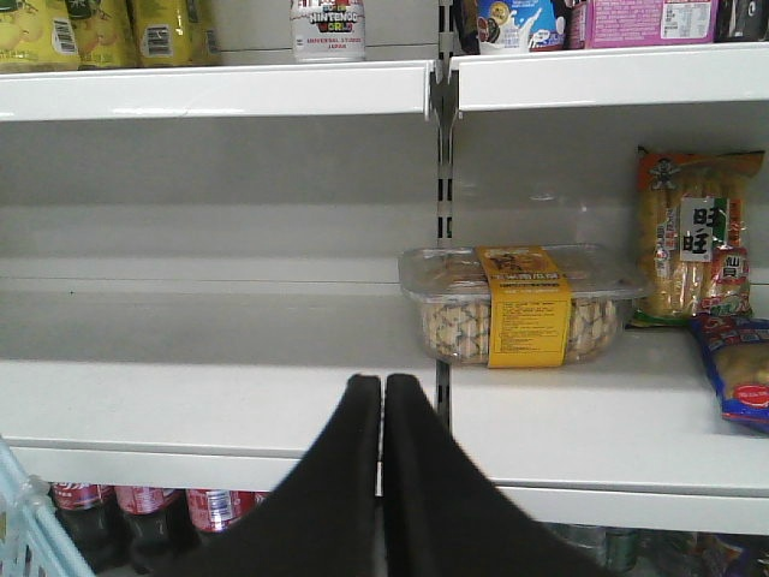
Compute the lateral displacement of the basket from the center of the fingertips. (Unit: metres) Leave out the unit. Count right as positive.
-0.211
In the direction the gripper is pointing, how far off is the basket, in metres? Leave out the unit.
0.180
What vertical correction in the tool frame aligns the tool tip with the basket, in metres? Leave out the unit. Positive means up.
-0.217
